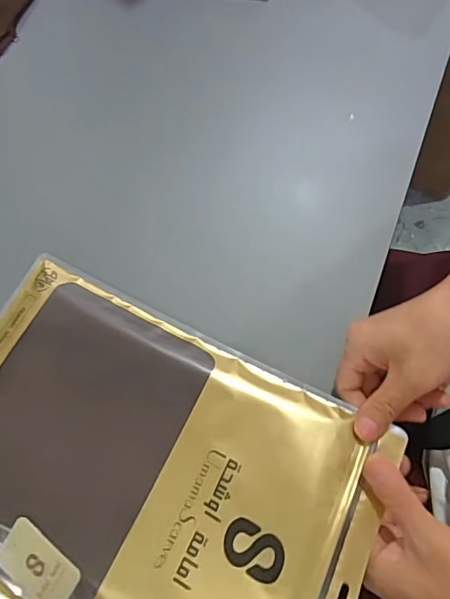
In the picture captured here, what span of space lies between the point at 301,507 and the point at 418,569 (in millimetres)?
81

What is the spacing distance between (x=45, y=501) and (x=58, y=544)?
0.102 ft

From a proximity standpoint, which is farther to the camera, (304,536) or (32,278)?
(32,278)

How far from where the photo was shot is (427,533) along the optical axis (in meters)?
0.309

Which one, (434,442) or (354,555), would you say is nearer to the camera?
(354,555)

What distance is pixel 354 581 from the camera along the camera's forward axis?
31.7 centimetres

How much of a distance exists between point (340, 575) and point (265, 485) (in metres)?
0.072

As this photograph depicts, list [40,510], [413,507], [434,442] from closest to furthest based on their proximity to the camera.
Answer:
[413,507] → [40,510] → [434,442]

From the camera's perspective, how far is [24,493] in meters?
0.357

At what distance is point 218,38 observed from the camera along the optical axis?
537 mm

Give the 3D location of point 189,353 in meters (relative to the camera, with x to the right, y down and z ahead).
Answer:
(-0.030, 0.044, 0.387)

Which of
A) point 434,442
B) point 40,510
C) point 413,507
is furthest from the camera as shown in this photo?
point 434,442

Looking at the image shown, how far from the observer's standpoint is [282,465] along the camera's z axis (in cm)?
34.8

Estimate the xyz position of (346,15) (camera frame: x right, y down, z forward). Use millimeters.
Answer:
(151, -354, 524)

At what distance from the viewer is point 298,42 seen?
1.721 feet

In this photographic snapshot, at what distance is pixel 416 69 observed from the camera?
507mm

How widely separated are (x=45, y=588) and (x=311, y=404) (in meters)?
0.235

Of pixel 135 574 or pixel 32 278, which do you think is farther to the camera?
pixel 32 278

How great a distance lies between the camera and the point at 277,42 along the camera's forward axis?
1.734ft

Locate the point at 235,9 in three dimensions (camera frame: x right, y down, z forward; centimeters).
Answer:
(1.4, -37.0, 53.7)

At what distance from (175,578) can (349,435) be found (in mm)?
160

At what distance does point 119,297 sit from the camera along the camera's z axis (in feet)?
1.361

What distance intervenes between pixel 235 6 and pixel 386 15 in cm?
18.7
